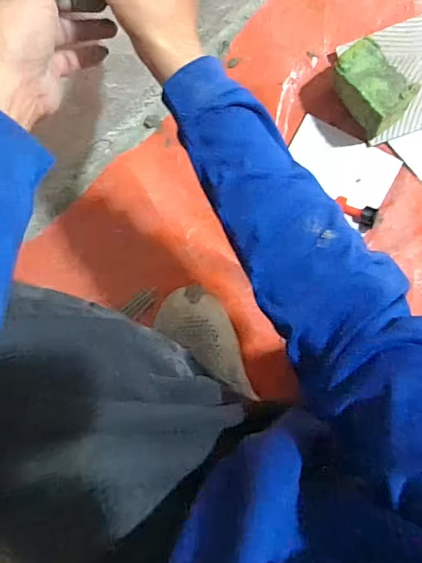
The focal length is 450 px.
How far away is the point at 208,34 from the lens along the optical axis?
1.972 feet

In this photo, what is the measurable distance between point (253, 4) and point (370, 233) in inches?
14.59

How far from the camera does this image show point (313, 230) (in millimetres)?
300

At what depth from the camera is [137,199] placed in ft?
2.229

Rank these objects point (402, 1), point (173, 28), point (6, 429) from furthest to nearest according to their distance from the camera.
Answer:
point (402, 1)
point (6, 429)
point (173, 28)

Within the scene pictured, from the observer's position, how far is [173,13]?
0.274m

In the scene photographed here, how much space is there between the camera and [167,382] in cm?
38.7

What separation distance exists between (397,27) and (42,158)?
1.627 ft

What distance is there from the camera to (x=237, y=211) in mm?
313

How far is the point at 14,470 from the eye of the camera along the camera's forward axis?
0.318m

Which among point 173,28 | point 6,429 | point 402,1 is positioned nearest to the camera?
point 173,28

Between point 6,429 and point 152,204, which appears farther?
point 152,204

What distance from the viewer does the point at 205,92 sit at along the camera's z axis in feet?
0.929

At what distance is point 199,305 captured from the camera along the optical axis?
64.6cm

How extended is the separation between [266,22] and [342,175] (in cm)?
25.1

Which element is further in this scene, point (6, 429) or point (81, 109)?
point (81, 109)

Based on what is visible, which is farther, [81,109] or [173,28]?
[81,109]

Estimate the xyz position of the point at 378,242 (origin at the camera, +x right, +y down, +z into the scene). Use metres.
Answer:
(0.225, -0.053, 0.585)

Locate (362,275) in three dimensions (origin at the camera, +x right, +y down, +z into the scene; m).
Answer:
(0.103, -0.005, 0.301)

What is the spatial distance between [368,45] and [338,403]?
1.365ft

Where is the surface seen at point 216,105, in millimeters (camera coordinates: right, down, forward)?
(3, -117, 286)

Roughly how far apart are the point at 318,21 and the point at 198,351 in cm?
48.6

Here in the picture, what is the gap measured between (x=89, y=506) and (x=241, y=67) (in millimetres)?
527
